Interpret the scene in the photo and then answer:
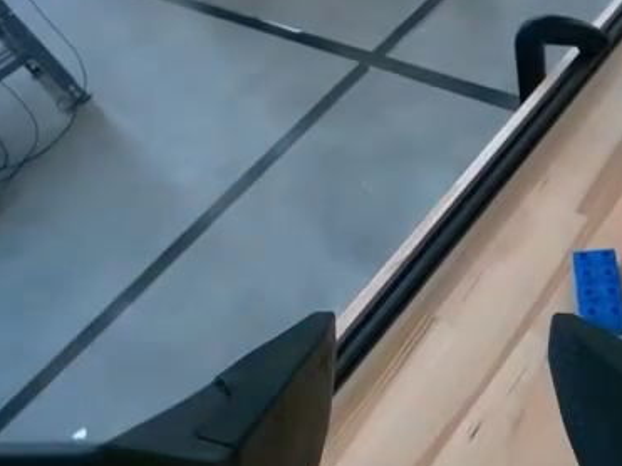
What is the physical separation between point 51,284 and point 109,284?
0.906ft

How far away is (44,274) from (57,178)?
0.55 metres

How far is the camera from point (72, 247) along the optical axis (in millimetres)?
2253

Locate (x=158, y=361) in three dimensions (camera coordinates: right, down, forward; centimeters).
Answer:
(-45.4, 39.3, 174.2)

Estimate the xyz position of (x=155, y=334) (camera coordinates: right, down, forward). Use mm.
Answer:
(-482, 323, 1815)

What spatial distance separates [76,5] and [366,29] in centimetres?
212.9

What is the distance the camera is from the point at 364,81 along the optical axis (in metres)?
2.16

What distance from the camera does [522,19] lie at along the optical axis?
2.00 m

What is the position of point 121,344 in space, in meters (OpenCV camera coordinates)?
(-0.593, 0.358, 1.846)

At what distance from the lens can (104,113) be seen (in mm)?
2773

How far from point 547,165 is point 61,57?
3.36 meters

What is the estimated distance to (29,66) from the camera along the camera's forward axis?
300.4cm

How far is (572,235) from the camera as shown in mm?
419

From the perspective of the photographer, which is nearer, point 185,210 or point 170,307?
point 170,307

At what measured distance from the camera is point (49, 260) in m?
2.26

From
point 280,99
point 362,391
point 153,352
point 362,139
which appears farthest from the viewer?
point 280,99

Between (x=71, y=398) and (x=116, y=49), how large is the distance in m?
2.01

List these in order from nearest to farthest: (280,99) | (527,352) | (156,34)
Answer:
(527,352), (280,99), (156,34)

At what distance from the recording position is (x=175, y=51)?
113.85 inches

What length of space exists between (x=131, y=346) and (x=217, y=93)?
3.972 feet

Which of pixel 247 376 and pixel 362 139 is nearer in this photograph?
pixel 247 376

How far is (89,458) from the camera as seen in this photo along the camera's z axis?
0.125ft

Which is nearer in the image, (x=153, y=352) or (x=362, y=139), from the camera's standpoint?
(x=153, y=352)
